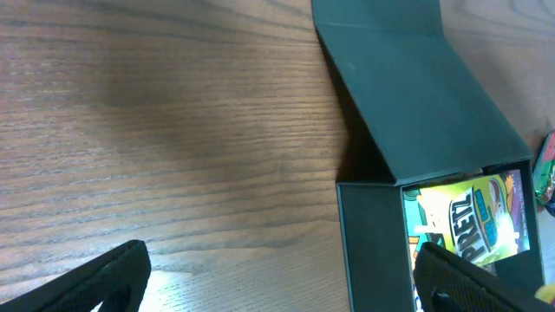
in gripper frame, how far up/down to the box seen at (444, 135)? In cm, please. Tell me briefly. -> Move the gripper 2.4 cm down.
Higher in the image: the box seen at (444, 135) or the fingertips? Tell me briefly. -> In the image, the box seen at (444, 135) appears higher than the fingertips.
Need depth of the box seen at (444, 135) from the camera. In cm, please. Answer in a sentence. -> Seen from the camera, the box lies at a depth of 25.8 cm.
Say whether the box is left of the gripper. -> no
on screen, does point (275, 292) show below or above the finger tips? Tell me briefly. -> In the shot, point (275, 292) is below the finger tips.
